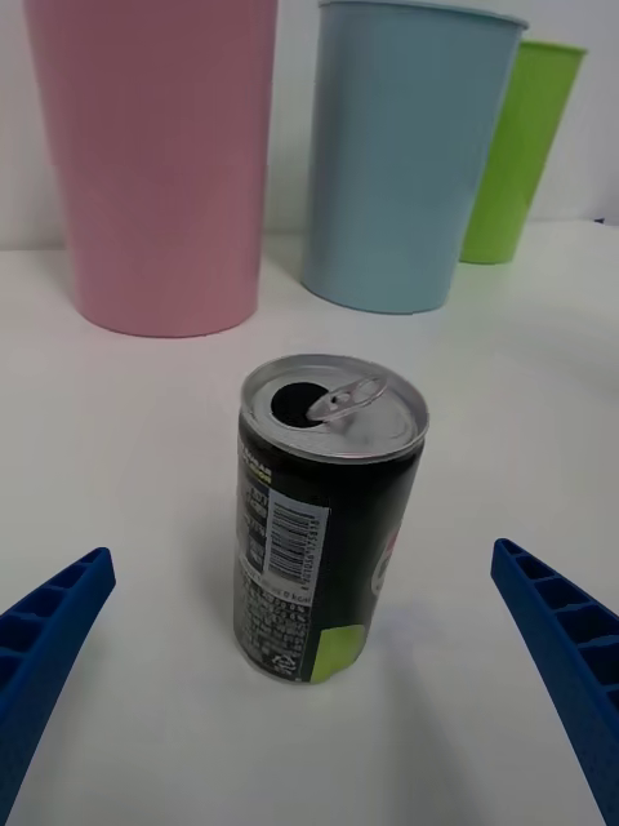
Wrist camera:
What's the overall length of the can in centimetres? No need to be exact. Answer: ~11 cm
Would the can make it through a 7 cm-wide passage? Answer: yes
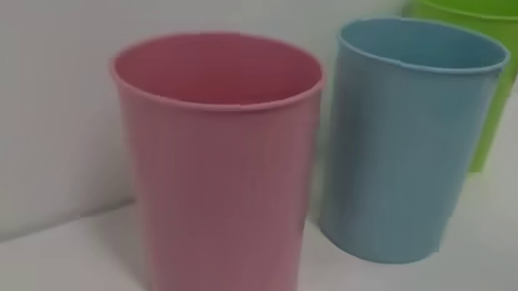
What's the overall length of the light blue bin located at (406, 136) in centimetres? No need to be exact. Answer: ~27 cm
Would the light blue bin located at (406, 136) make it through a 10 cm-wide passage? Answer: no
